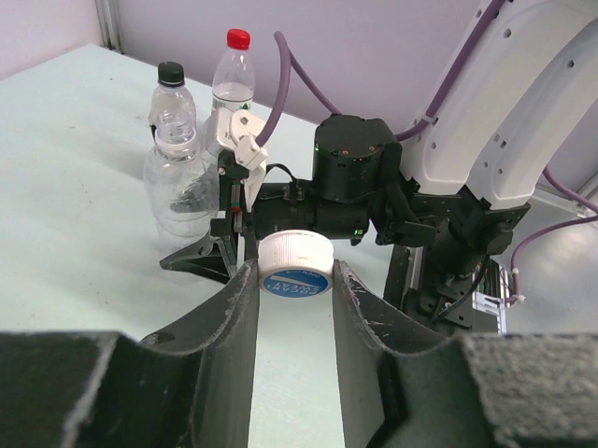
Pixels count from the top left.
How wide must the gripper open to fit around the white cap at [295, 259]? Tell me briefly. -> Somewhere near 2.8 centimeters.
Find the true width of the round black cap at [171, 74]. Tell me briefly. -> Probably around 2.9 centimeters.
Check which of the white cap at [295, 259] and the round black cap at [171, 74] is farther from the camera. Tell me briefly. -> The round black cap, I'd say.
